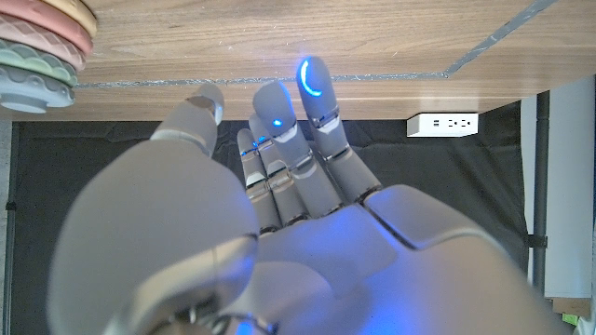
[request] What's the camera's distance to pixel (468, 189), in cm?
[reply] 54.4
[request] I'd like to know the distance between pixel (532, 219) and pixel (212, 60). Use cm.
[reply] 73.1
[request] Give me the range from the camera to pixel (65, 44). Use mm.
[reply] 184
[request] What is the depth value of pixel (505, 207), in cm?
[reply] 51.1
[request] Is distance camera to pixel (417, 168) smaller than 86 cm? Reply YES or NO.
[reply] YES
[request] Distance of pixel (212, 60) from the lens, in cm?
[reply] 28.8
